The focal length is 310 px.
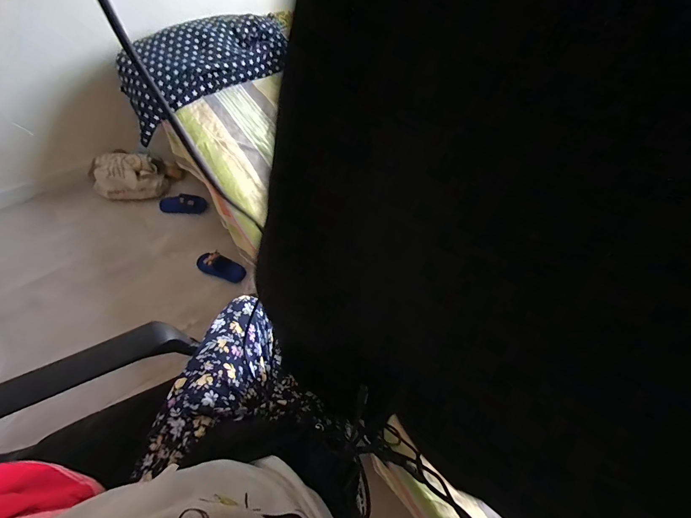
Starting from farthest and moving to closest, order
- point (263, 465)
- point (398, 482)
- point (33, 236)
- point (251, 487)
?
point (33, 236) → point (398, 482) → point (263, 465) → point (251, 487)

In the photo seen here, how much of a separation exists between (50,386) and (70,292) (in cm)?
103.3

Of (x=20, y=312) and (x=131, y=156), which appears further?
(x=131, y=156)

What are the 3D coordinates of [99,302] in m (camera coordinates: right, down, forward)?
(-0.974, 0.173, 1.207)

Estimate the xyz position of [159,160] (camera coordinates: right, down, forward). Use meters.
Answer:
(-0.831, -0.438, 1.362)

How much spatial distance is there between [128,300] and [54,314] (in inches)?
9.68

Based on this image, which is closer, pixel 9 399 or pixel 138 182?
pixel 9 399

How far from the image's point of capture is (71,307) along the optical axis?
116.5cm

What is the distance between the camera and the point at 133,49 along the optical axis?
16.9cm

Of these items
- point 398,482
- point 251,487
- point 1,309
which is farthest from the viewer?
point 1,309

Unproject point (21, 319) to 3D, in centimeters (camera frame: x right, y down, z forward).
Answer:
(-115.1, 21.4, 108.5)

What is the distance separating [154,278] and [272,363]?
0.880 metres

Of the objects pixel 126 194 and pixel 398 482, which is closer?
pixel 398 482

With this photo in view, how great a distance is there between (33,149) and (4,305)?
58.5 cm

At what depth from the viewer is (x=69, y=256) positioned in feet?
4.128

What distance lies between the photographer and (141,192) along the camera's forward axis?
138.2 centimetres

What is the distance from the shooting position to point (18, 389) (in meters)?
0.442

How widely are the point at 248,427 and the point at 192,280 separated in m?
0.861

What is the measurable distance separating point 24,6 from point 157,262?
821 mm

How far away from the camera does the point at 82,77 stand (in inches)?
42.11

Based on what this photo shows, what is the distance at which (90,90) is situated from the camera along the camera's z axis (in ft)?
3.695

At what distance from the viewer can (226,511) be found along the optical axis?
223mm

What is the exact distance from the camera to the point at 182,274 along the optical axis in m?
1.230
